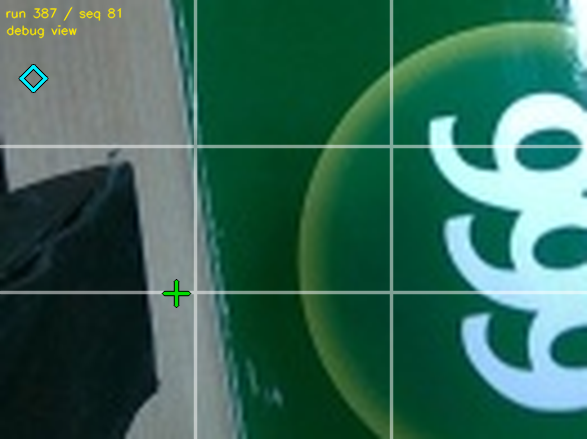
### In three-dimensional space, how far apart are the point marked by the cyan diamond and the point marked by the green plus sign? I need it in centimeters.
4.8cm

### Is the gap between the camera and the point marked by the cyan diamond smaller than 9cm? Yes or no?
no

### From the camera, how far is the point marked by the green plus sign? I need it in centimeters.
18.8cm

